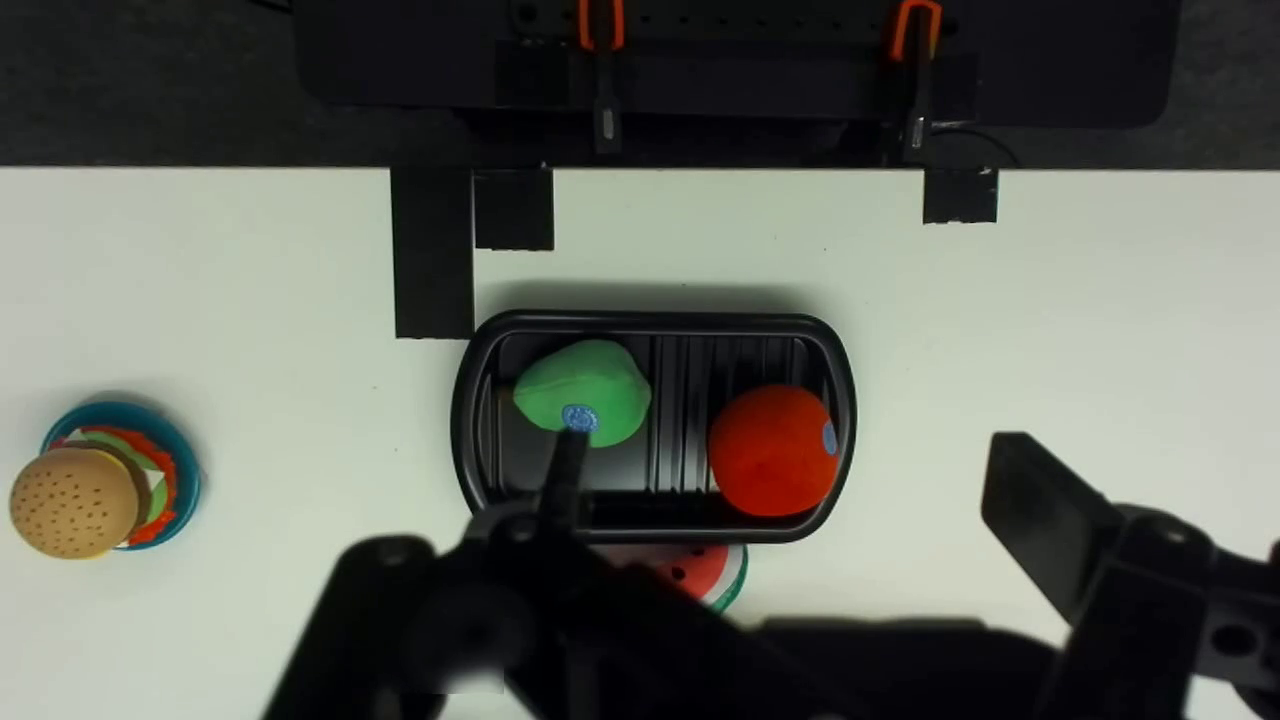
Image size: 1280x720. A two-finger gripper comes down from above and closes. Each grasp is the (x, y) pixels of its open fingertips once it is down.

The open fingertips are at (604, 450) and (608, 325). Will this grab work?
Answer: Yes

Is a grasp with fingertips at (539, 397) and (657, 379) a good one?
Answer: No

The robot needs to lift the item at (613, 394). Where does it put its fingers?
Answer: [[591, 445], [605, 329]]

